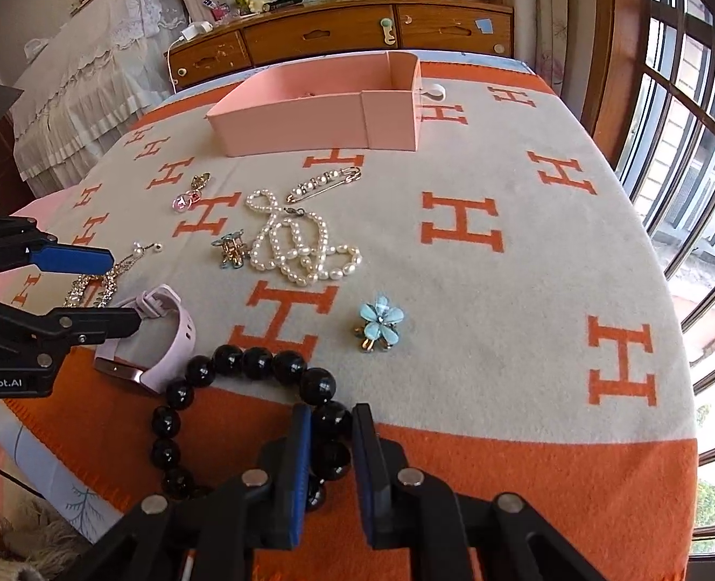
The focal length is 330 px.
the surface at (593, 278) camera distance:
15.0 cm
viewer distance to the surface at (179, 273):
19.0 cm
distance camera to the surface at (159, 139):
35.7 cm
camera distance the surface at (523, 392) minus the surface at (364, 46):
-69.9 cm
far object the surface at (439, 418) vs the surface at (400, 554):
the surface at (439, 418)
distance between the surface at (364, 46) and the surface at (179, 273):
99.3 cm
